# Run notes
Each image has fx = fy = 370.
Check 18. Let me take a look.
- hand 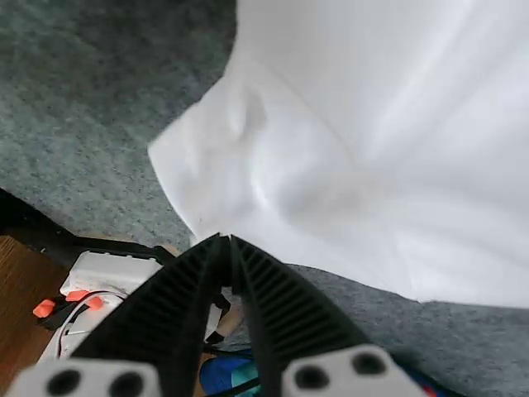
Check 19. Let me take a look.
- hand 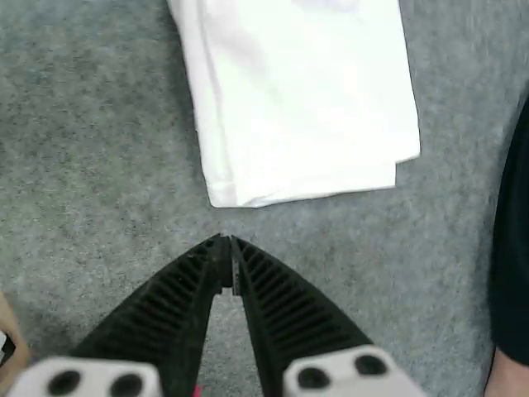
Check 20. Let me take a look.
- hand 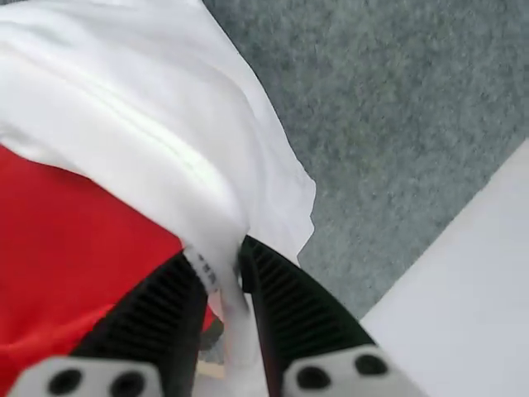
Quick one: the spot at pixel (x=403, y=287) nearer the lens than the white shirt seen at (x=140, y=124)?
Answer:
no
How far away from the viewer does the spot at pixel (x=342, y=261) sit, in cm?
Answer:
35.1 centimetres
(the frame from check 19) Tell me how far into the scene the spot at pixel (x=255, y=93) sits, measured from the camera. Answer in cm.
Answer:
24.6 centimetres
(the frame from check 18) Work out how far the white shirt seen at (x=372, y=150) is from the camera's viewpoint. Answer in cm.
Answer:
13.2 centimetres
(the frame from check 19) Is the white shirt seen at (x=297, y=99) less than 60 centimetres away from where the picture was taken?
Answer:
yes
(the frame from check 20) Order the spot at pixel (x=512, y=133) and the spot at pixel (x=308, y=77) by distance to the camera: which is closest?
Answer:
the spot at pixel (x=308, y=77)
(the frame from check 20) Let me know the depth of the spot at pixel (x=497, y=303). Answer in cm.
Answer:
33.1 centimetres
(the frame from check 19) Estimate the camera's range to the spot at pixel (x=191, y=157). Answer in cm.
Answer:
25.4 centimetres
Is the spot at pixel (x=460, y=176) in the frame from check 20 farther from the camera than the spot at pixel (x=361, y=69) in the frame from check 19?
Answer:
yes
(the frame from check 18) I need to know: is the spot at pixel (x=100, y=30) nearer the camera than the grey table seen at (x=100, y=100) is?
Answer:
yes
